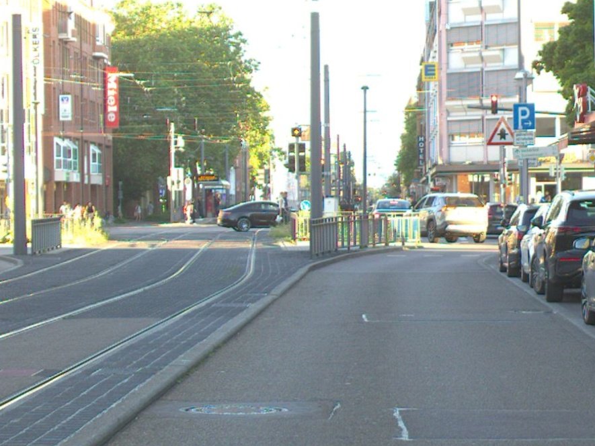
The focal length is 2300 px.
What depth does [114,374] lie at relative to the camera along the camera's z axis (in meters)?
19.0

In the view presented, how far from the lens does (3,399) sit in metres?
16.9

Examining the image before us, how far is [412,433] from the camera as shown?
15172 mm

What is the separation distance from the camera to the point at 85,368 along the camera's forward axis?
65.9ft

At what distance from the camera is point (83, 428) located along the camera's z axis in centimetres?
1465

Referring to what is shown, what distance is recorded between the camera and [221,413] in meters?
16.8

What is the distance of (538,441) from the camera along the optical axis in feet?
48.1

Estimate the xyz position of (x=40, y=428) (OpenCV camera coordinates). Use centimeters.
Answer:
(-164, 130, 1476)

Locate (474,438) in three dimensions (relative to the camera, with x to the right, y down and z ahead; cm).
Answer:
(115, 140, 1495)

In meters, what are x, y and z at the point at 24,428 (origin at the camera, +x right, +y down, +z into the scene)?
(-1.74, 1.30, 14.82)

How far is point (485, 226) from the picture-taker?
75.8m

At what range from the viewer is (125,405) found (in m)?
16.2
